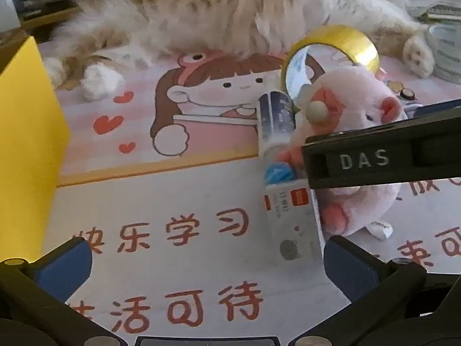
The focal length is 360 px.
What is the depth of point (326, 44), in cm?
27.1
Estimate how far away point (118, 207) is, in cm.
28.1
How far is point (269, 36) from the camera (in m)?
0.42
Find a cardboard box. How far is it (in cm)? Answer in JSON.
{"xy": [289, 203], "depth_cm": 20.9}
